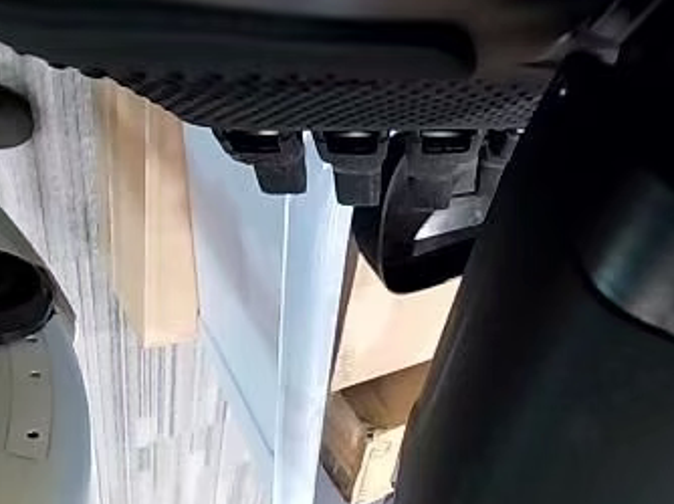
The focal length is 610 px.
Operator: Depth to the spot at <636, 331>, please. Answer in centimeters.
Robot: 4.8cm
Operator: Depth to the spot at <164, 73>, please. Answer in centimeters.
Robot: 6.6cm
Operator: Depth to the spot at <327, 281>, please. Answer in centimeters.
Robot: 27.8cm
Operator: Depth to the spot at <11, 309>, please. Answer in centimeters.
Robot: 39.3cm
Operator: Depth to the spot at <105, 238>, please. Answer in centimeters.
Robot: 77.4cm
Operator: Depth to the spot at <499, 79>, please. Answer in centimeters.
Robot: 6.0cm
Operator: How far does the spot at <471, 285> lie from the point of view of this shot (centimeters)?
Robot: 6.4cm
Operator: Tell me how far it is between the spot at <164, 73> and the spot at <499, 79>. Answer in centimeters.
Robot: 3.5cm
